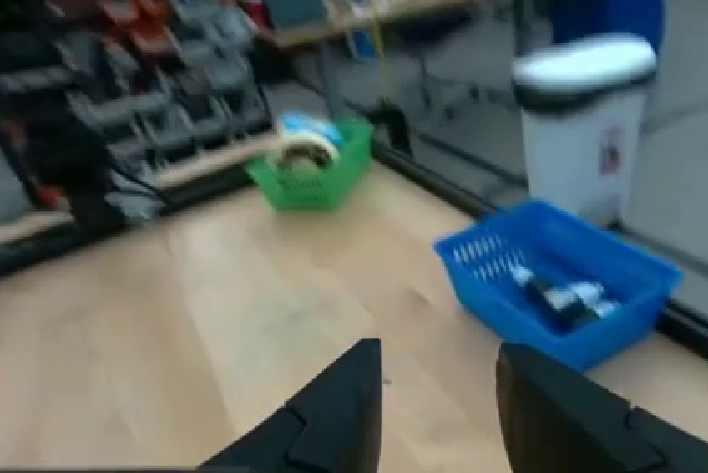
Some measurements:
side offset from the fingertips to the blue basket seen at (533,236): 120mm right
jaw tip to the small bottle seen at (570,300) distance: 333mm
fingertip plane to the blue basket: 362mm
